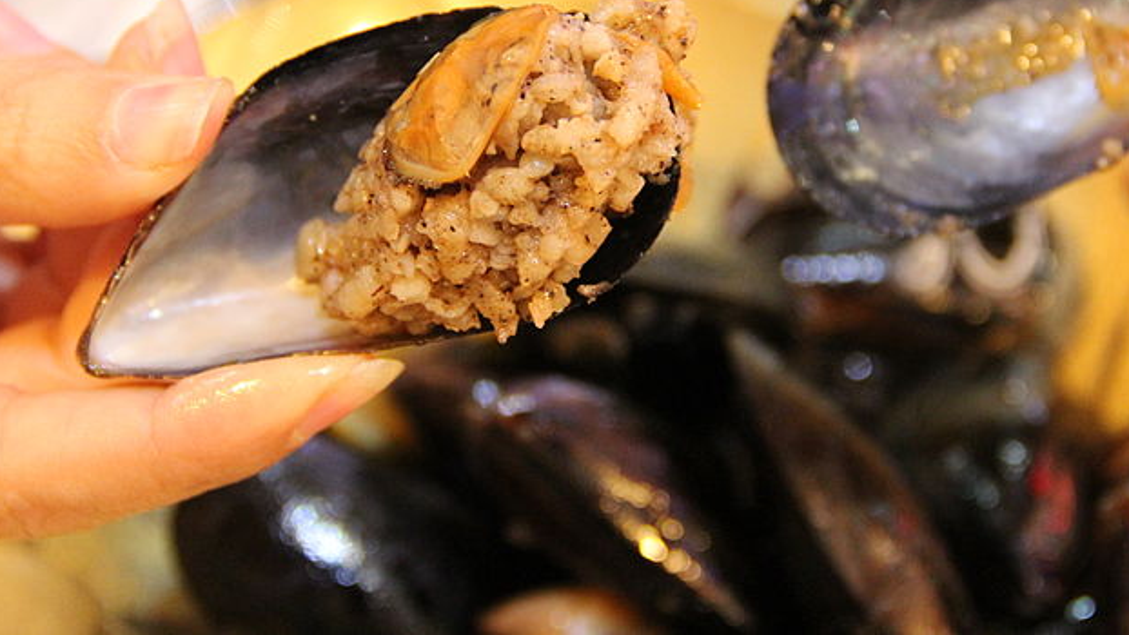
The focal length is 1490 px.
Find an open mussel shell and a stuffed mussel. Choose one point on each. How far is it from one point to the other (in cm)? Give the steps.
Open mussel shell: at (264, 209), depth ≈ 16.9 cm
Stuffed mussel: at (423, 189), depth ≈ 15.2 cm
Gap across the image ≈ 2.0 cm
Depth gap = 16.9 - 15.2 = 1.7 cm
Total distance = √(gap across the image² + depth gap²) = √(2.0² + 1.7²) = 2.6 cm
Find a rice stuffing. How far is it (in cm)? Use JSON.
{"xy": [512, 184], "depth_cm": 14.8}
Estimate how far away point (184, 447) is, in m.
0.151
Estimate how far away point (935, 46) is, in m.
0.199
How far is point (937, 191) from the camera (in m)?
0.195
